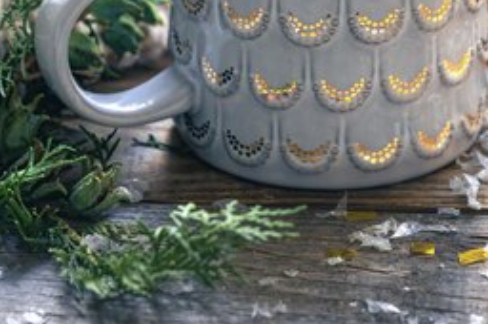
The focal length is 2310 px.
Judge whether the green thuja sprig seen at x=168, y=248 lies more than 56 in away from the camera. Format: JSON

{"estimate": false}

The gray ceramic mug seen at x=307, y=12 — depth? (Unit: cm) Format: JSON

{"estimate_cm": 63.0}

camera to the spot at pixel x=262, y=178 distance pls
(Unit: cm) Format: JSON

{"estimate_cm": 65.8}

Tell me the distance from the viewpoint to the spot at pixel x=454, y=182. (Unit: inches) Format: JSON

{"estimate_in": 26.1}

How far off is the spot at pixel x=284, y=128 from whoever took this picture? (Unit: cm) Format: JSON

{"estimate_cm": 64.7}

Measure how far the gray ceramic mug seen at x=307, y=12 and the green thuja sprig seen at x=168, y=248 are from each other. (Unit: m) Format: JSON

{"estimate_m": 0.075}

